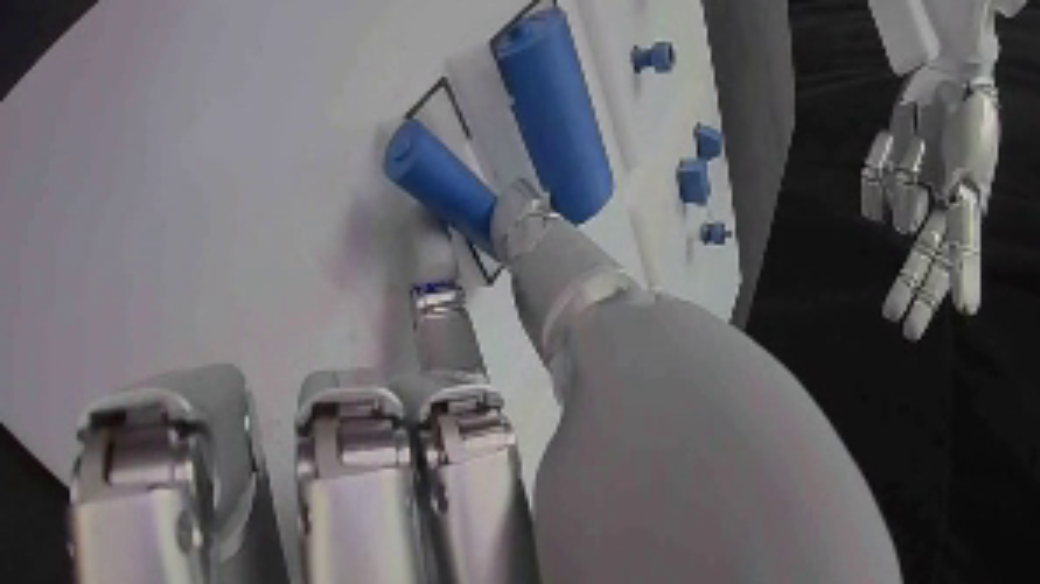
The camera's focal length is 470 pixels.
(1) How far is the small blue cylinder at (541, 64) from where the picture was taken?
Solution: It's about 142 millimetres away.
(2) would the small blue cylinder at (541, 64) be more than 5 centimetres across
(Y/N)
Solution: N
